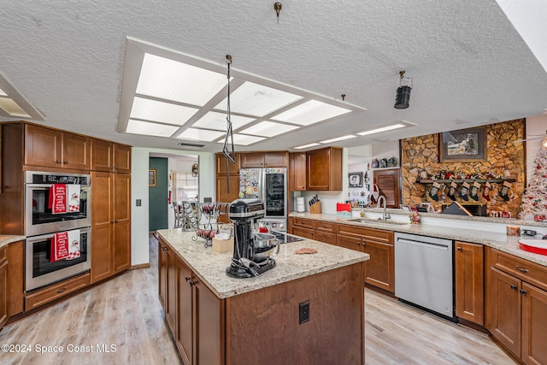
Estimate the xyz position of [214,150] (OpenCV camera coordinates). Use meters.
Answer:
(-1.02, -0.57, 4.48)

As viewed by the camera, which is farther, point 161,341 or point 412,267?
point 412,267

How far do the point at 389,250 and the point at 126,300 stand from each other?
317 centimetres

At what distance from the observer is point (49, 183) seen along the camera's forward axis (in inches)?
110

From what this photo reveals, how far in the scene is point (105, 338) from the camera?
2.27 m

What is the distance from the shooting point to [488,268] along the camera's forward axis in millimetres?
2248

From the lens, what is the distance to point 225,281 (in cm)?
131

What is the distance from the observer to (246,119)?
8.28ft

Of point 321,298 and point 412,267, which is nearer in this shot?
point 321,298

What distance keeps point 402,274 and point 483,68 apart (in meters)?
2.21

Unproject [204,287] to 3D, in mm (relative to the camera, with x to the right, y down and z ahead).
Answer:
(-382, 584, 1429)

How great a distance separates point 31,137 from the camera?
8.70 feet

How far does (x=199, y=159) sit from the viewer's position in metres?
4.79

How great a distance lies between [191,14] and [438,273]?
2.98 metres

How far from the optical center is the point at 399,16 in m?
1.02

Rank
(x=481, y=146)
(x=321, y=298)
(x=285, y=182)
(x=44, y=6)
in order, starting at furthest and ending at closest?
(x=481, y=146) > (x=285, y=182) > (x=321, y=298) > (x=44, y=6)

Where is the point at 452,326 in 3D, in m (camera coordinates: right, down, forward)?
(1.71, 1.37, 2.46)

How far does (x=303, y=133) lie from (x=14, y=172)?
312 centimetres

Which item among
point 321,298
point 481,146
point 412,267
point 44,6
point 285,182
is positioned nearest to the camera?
point 44,6

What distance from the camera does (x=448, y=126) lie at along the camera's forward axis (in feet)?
9.24

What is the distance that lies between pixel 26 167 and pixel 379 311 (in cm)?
396

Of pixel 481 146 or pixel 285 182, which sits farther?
pixel 481 146

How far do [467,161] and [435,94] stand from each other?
17.0 feet
